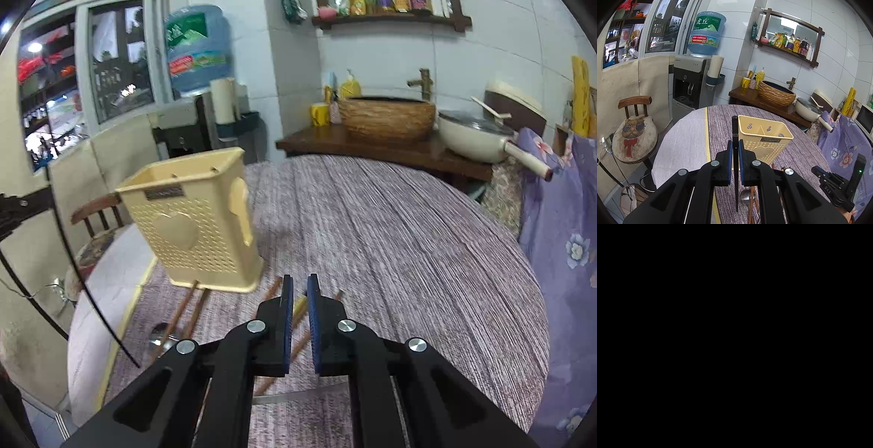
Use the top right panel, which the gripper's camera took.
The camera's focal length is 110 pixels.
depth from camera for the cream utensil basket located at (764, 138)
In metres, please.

About 0.218 m.

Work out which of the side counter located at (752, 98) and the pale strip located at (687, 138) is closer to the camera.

The pale strip.

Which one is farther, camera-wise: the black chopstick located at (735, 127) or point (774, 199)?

The black chopstick located at (735, 127).

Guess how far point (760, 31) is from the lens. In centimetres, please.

About 91.4 cm.

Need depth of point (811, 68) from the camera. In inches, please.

About 35.3 in.

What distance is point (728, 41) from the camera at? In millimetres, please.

About 759 mm.

